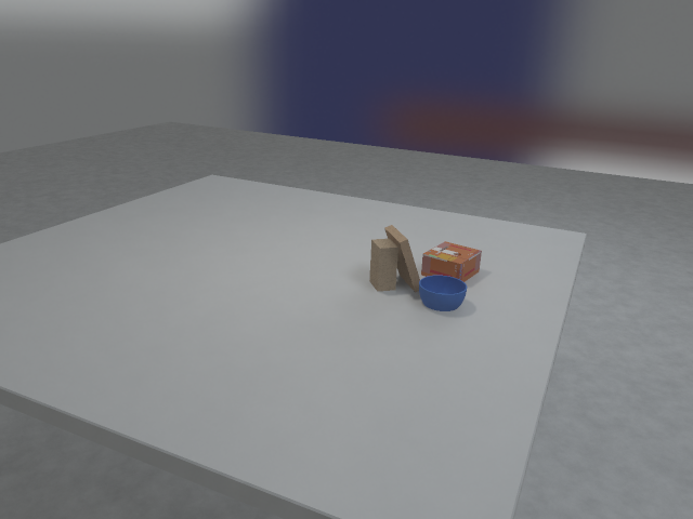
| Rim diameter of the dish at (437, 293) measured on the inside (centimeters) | 8 cm |
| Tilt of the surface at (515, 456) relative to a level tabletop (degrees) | 0° |
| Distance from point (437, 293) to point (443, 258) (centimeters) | 14 cm |
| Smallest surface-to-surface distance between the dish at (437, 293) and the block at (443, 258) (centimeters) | 5 cm |
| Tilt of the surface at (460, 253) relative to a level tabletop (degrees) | 2° |
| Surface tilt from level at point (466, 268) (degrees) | 89° |
